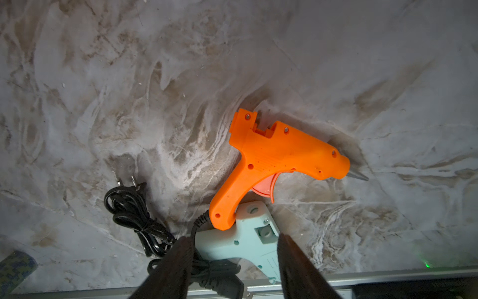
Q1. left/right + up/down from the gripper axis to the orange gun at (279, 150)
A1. Right: 3.4 centimetres; up: 2.7 centimetres

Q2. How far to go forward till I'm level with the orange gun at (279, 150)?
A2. ~5.7 centimetres

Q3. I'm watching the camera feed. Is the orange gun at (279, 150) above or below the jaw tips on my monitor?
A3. Above

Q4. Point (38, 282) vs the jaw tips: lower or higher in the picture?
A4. Lower

